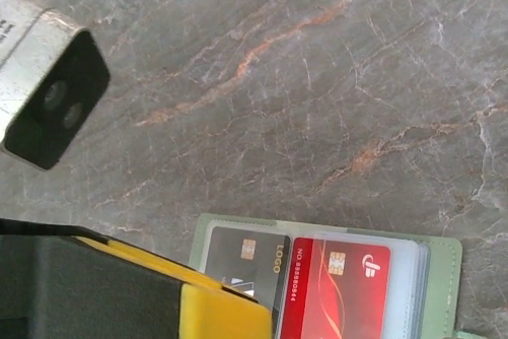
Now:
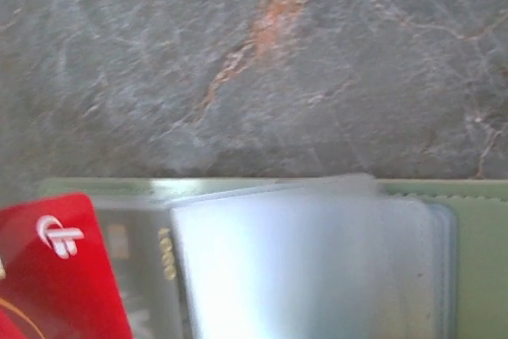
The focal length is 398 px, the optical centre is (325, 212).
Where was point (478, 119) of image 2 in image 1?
[443, 213]
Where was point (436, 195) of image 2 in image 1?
[422, 241]
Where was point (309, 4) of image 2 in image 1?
[379, 157]
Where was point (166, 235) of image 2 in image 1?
[281, 249]
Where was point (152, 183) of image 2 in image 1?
[275, 222]
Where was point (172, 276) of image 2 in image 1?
[277, 272]
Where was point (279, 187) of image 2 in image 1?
[349, 231]
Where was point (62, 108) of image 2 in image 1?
[231, 178]
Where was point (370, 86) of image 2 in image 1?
[400, 193]
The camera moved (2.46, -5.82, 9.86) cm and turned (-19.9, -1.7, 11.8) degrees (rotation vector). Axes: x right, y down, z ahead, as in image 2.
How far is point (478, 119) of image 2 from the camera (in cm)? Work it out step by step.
Match in image 1: (443, 213)
Lens distortion: small
Without the rotation = (443, 213) rotated by (19.9, 1.7, -11.8) degrees = (448, 41)
Shift in y = 41 − 119 = -78 px
Pixels from centre = 41 − 212 = -171 px
Depth = (focal length × move down − pixels from centre × move ahead) / shift = (398 × (-5.82) − (-171) × 9.86) / (-78) = (-2316.36 − (-1686.06)) / (-78) = -630.3 / (-78) = 8.1 cm
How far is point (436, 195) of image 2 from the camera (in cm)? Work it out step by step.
Match in image 1: (422, 241)
Lens distortion: small
Without the rotation = (422, 241) rotated by (19.9, 1.7, -11.8) degrees = (429, 77)
Shift in y = 77 − 195 = -118 px
Pixels from centre = 77 − 212 = -135 px
Depth = (focal length × move down − pixels from centre × move ahead) / shift = (398 × (-5.82) − (-135) × 9.86) / (-118) = (-2316.36 − (-1331.1)) / (-118) = -985.26 / (-118) = 8.3 cm
